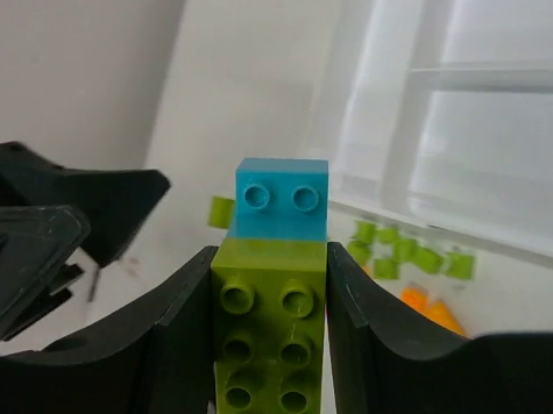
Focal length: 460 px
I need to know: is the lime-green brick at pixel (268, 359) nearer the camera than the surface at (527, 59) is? Yes
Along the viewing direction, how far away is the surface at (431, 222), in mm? 321 millimeters
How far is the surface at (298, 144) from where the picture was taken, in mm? 452 millimeters
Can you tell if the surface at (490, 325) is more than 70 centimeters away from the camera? No
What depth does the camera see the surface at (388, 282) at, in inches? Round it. 14 inches
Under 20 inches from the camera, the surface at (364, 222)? Yes
